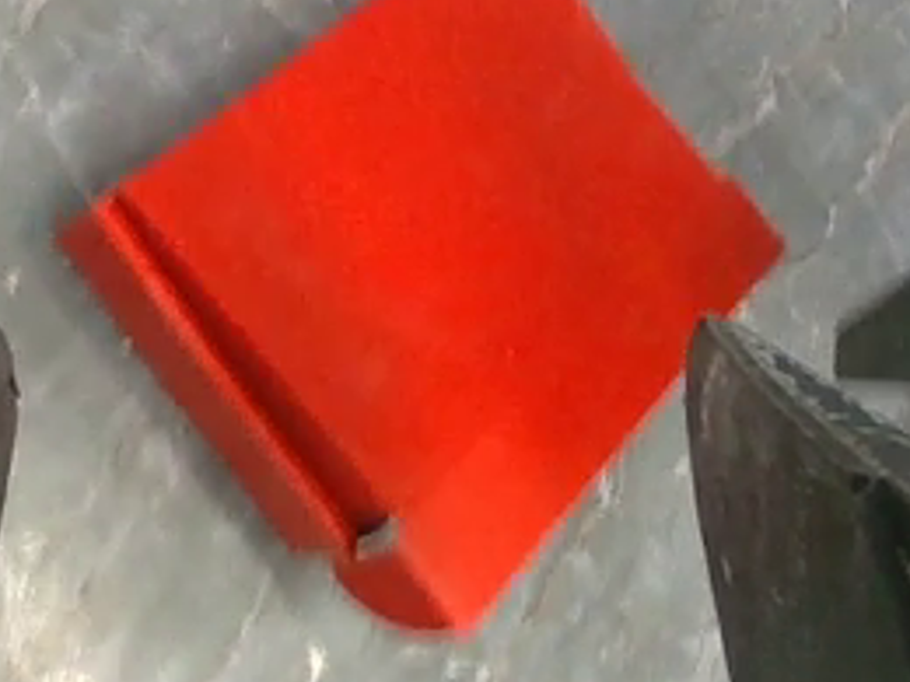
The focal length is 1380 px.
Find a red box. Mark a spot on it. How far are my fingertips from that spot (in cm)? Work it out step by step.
Where the fingertips would meet: pixel (342, 365), depth ~ 14.9 cm
Red box: pixel (425, 271), depth ~ 26.8 cm
Ahead = object depth - fingertip depth = 26.8 - 14.9 = 11.9 cm
Right of the fingertips ~ 1.4 cm
Down from the fingertips ~ -0.3 cm
Total distance = sqrt(ahead**2 + right**2 + down**2) = sqrt(11.9**2 + 1.4**2 + (-0.3)**2) = 12.0 cm
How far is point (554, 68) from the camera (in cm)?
30.2
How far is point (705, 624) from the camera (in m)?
0.33
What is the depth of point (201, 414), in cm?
26.5
